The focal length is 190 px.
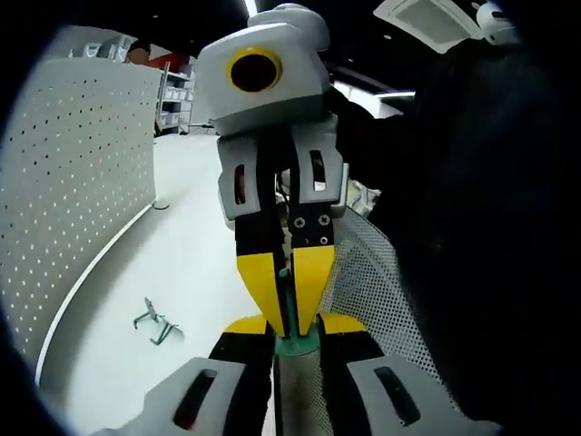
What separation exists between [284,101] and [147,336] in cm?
30.6

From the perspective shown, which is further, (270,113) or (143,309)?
(143,309)

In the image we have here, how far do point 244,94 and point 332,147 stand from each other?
59 millimetres

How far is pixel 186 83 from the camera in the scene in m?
3.039

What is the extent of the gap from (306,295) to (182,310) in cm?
24.1

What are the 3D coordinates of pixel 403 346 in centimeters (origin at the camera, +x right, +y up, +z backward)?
(10.4, -11.5, -13.0)

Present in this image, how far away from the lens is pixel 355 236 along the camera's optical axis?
0.775 feet

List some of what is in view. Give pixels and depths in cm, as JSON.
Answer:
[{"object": "white tabletop", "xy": [182, 263], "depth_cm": 30.6}]

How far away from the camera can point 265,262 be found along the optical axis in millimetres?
95

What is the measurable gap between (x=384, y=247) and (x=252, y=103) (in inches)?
7.57

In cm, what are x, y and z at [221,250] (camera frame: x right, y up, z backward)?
(-14.3, -5.3, -36.5)

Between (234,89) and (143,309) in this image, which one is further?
(143,309)

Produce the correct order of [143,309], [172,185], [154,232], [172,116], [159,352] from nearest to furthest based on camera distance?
[159,352] < [143,309] < [154,232] < [172,185] < [172,116]

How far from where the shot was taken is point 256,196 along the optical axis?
105mm

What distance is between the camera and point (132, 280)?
0.235 metres

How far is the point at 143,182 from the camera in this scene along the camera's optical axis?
0.376 meters

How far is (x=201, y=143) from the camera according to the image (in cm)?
122.5

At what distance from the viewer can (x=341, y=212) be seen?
99 mm
